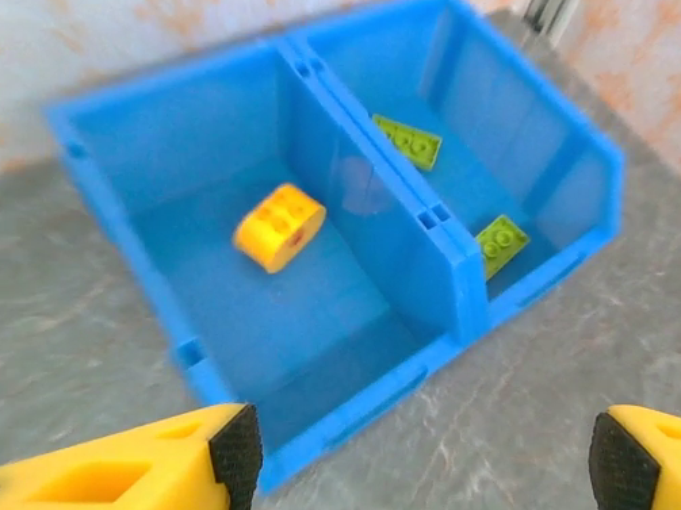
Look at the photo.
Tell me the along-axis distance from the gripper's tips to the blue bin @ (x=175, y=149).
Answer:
282 millimeters
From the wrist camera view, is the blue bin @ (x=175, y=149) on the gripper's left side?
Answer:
Yes
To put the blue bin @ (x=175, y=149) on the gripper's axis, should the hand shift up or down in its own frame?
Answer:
Down
